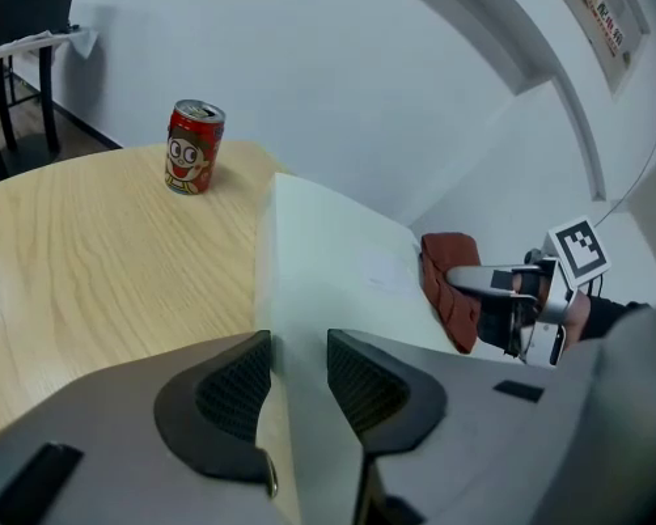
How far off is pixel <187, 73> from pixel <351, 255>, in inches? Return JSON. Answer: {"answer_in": 40.8}
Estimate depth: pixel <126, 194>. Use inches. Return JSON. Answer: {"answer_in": 4.9}
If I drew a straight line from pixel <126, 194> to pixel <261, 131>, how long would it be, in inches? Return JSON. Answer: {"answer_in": 27.7}
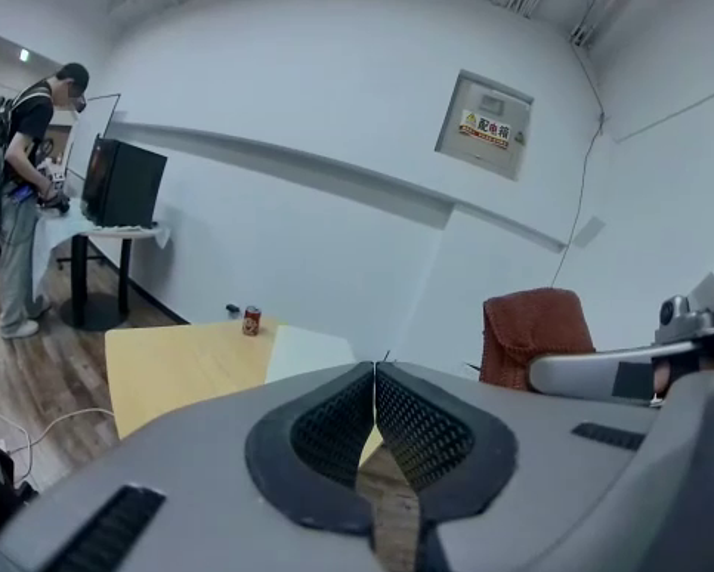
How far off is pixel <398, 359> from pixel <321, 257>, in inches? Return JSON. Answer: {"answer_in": 28.8}
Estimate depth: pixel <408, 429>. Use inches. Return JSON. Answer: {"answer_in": 3.2}
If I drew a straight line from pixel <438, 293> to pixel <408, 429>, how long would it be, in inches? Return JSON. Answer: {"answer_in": 44.1}
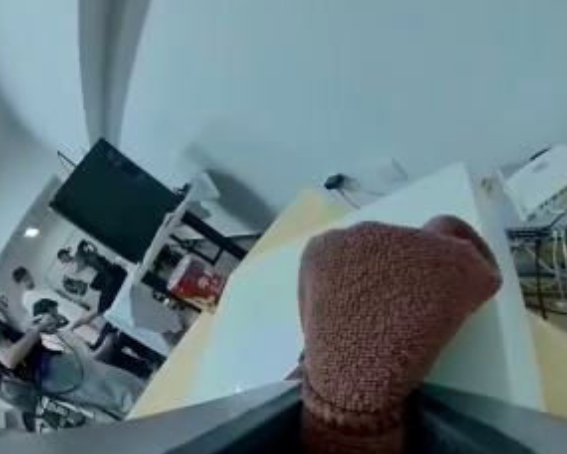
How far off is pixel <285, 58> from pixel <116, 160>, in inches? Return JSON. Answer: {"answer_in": 39.2}
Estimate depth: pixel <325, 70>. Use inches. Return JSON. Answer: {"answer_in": 30.0}
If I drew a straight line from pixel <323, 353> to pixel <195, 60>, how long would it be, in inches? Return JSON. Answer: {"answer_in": 46.3}
